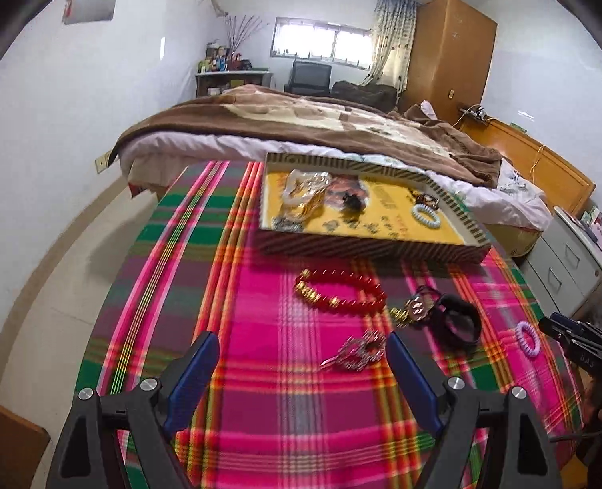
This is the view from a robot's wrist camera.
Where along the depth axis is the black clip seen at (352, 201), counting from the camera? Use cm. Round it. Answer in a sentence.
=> In this image, the depth of the black clip seen at (352, 201) is roughly 32 cm.
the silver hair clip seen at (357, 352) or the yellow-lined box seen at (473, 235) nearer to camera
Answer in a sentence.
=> Looking at the silver hair clip seen at (357, 352) and the yellow-lined box seen at (473, 235), what sits nearer the lens is the silver hair clip.
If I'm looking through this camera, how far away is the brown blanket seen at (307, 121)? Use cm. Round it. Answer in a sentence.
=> The distance from the camera to the brown blanket seen at (307, 121) is 97 cm.
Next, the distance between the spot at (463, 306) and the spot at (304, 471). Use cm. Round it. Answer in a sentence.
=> A string stretched from the spot at (463, 306) to the spot at (304, 471) would measure 21 cm.
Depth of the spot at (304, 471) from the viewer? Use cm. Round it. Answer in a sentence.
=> The estimated depth of the spot at (304, 471) from the camera is 11 cm.
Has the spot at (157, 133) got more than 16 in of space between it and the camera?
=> Yes
